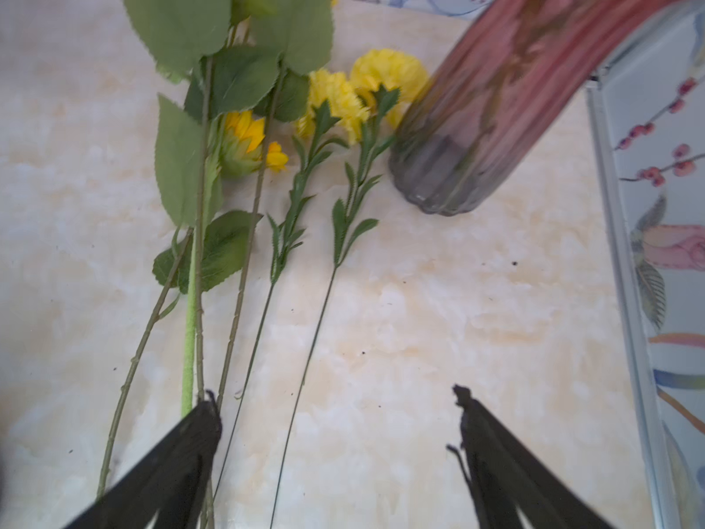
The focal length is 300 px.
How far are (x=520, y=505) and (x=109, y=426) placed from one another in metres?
0.27

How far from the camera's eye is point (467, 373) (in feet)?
0.88

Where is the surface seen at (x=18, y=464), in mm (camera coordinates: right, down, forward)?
(-238, 133, 203)

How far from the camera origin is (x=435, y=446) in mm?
251

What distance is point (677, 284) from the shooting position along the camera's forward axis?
339 millimetres

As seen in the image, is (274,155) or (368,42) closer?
(274,155)

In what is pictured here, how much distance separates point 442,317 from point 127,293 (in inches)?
10.68

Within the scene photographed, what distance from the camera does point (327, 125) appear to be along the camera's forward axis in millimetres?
269

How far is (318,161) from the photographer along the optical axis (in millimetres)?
272

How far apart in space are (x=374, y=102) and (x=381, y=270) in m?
0.14

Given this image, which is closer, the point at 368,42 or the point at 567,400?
the point at 567,400

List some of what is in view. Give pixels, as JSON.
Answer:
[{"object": "pink glass vase", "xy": [488, 115]}]

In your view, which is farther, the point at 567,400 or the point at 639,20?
the point at 567,400

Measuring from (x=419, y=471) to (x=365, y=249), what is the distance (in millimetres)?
176

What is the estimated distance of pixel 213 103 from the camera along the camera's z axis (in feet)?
0.69

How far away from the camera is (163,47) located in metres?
0.21

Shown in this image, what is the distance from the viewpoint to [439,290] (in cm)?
27.9

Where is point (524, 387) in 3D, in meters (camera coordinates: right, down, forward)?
(0.151, 0.100, 0.273)
